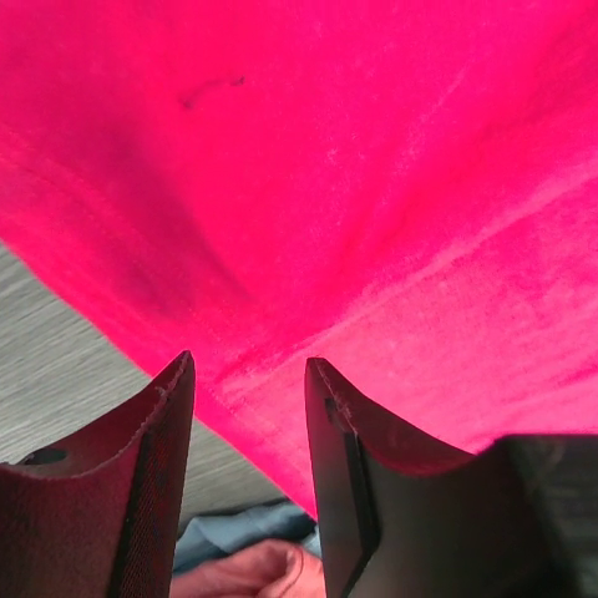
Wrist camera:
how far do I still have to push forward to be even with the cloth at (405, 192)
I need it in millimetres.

The cloth at (405, 192) is 31mm ahead.

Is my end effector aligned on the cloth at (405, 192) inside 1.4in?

no

